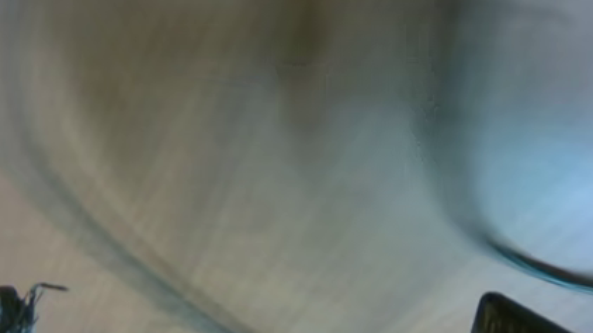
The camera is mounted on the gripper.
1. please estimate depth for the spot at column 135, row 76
Its depth is about 5.8 inches.
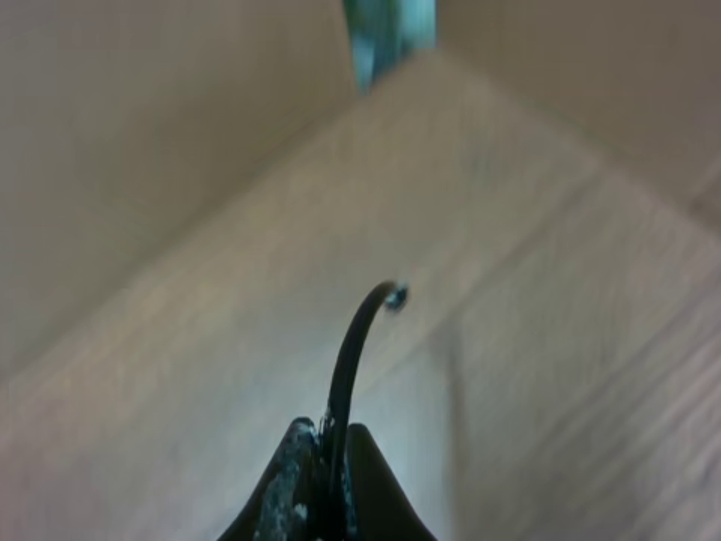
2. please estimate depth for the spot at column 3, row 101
Its depth is about 8.5 inches.
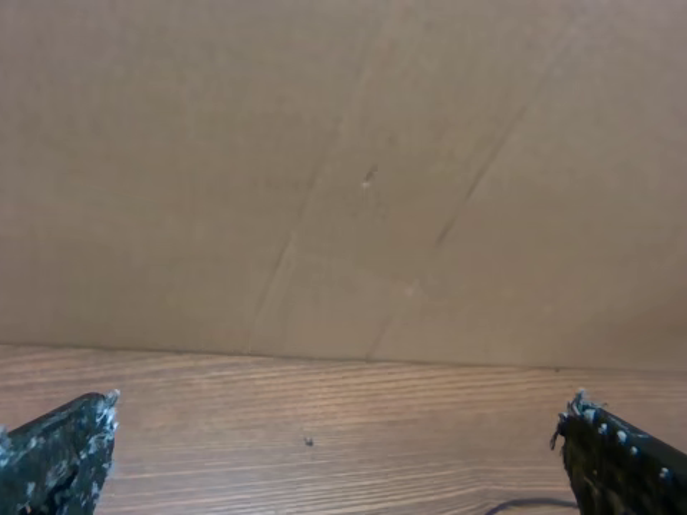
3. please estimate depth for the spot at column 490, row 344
Its depth is about 22.8 inches.
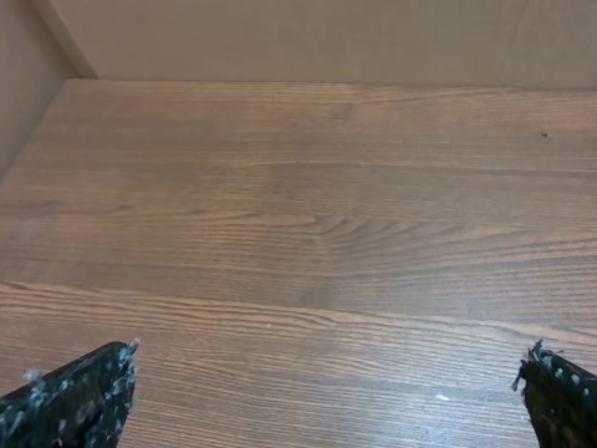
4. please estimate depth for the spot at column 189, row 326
Its depth is about 18.4 inches.
